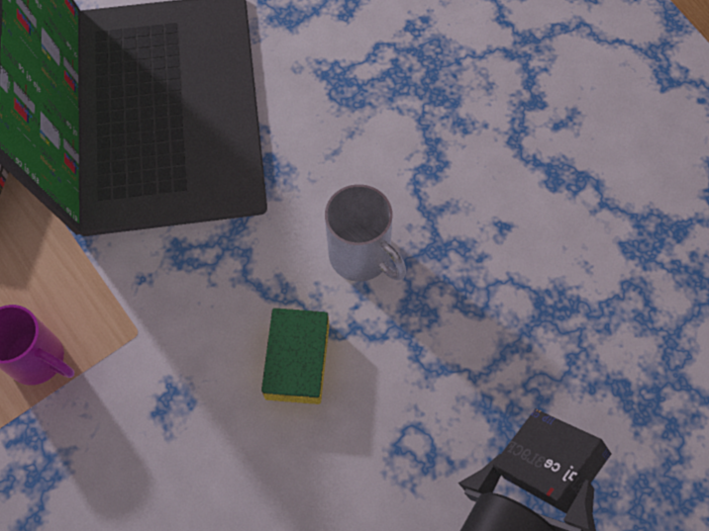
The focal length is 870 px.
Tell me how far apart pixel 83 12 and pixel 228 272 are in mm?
446

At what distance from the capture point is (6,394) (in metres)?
1.013

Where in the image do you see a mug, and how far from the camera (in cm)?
(360, 223), 108.3 cm

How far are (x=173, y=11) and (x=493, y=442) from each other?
28.47 inches

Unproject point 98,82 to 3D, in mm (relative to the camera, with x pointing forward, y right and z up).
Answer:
(1166, -341, 244)

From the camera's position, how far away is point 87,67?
1.177 m

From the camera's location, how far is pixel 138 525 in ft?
3.131

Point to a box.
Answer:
(552, 459)

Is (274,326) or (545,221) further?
(545,221)

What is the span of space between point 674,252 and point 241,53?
0.621 metres

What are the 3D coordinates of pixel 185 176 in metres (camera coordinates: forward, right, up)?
(1.108, -0.214, 0.113)

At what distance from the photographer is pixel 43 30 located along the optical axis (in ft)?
3.509

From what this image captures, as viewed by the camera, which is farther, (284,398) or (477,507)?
(284,398)

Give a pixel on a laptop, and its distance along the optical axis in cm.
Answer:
[123, 105], 115.2 cm

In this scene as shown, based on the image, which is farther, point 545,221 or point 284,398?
point 545,221

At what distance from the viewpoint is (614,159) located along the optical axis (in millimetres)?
1125

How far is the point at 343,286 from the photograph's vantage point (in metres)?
1.061

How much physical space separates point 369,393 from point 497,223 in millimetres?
269

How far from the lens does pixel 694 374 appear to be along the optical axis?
101.1cm

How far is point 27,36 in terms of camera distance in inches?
40.12

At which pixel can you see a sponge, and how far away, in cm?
(295,356), 98.9 cm
